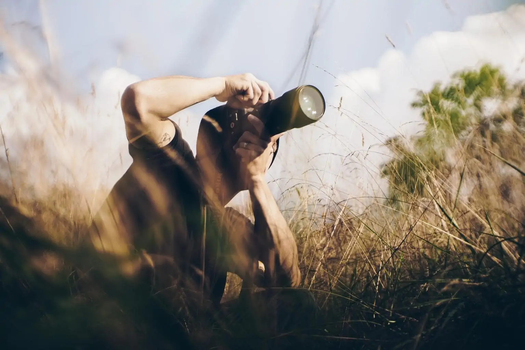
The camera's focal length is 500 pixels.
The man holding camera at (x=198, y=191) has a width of 0.530 m.
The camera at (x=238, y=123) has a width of 0.139 m.
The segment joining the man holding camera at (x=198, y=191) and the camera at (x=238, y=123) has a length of 0.192 m.
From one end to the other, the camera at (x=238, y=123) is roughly 0.336 m.
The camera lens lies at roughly 1.075 m from the camera.
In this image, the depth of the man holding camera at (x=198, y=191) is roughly 1.181 m.
